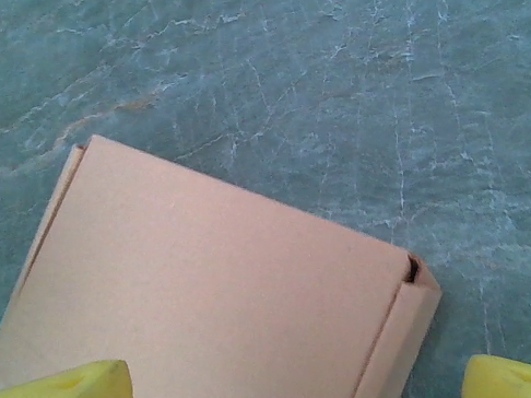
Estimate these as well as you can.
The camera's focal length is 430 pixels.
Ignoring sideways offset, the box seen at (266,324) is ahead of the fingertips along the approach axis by 0.03 m.
